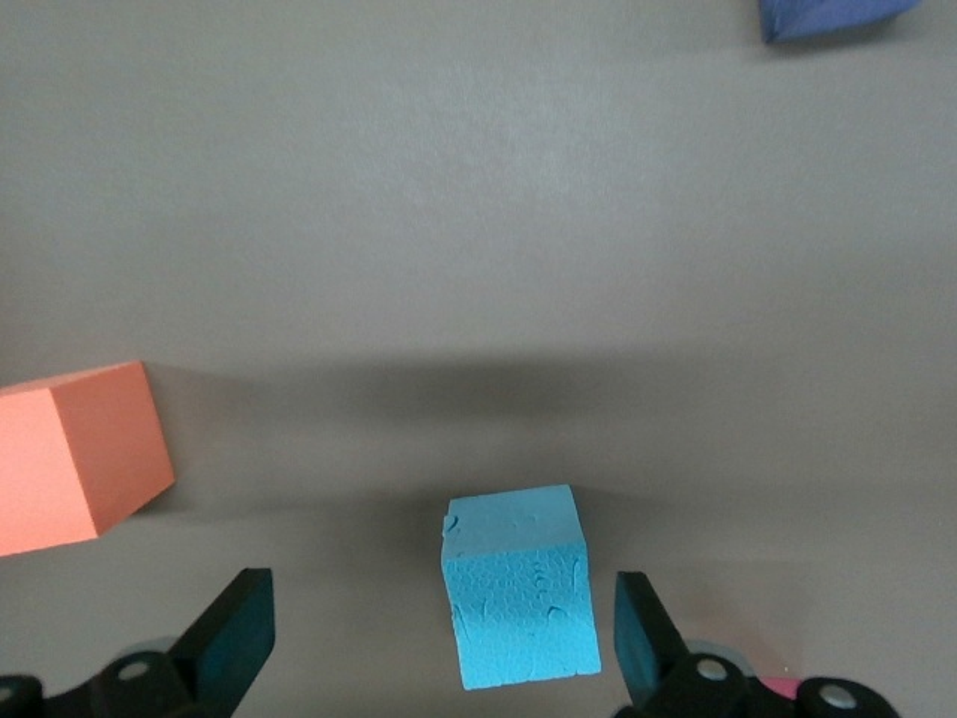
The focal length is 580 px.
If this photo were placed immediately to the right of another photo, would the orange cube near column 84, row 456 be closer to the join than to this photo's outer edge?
yes
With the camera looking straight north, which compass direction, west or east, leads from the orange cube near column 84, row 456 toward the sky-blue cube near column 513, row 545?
east
